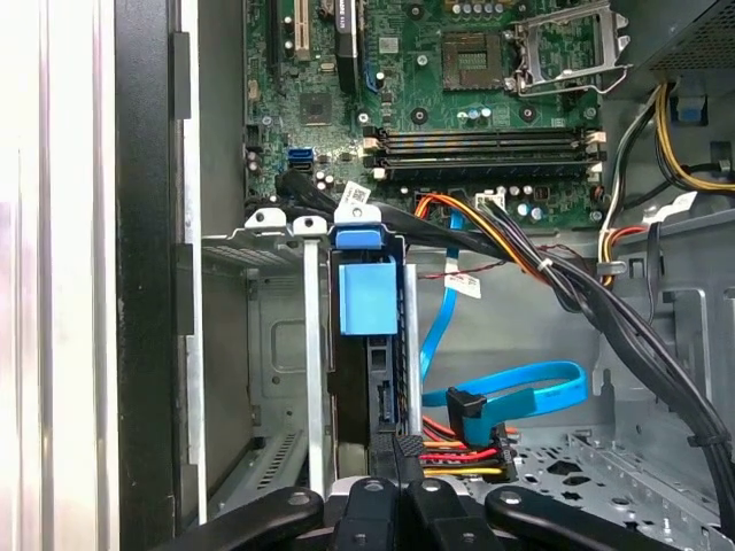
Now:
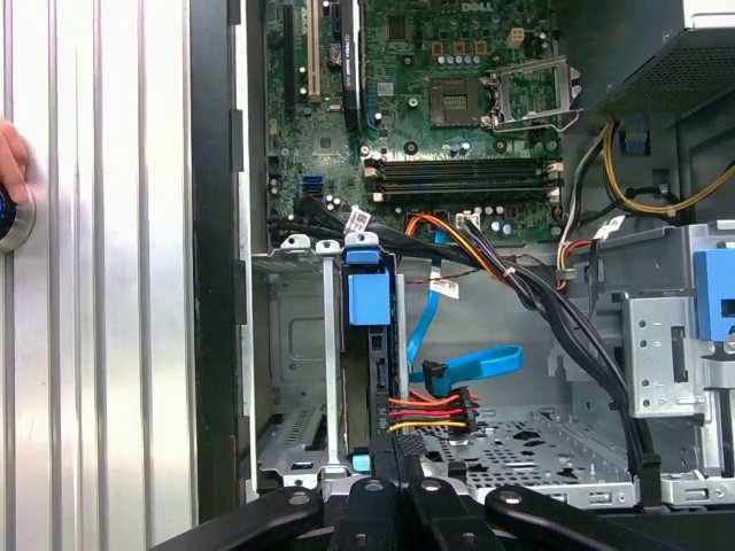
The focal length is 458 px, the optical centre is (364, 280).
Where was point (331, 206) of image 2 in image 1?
[322, 184]
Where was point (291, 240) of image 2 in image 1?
[259, 216]
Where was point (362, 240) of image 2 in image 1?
[358, 216]
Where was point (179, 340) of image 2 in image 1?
hidden
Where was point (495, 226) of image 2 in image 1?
[522, 210]
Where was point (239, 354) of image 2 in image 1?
[183, 376]
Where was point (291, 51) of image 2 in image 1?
[274, 0]
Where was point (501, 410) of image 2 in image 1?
[527, 433]
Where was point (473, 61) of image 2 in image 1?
[495, 10]
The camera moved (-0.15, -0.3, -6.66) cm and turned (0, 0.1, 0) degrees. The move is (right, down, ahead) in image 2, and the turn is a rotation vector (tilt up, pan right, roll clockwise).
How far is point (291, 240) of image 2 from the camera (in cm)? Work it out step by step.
Match in image 1: (259, 216)
Lens distortion: small
Corrected for the turn = (259, 216) rotated by (0, -0.1, 0) degrees = (258, 216)
Parallax in x = 258 - 291 = -33 px
Pixels from centre = 258 - 364 = -106 px
Depth = (focal length × move right - pixels from centre × move ahead) / parallax = (458 × (-0.15) - (-106) × (-6.66)) / (-33) = (-68.7 - 705.96) / (-33) = -774.66 / (-33) = 23.5 cm
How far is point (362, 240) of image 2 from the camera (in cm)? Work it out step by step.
Match in image 1: (358, 216)
Lens distortion: small
Corrected for the turn = (358, 216) rotated by (0, -0.1, 0) degrees = (357, 216)
Parallax in y = 216 - 240 = -24 px
Pixels from centre = 216 - 280 = -64 px
Depth = (focal length × move down - pixels from centre × move ahead) / parallax = (458 × (-0.3) - (-64) × (-6.66)) / (-24) = (-137.4 - 426.24) / (-24) = -563.64 / (-24) = 23.5 cm
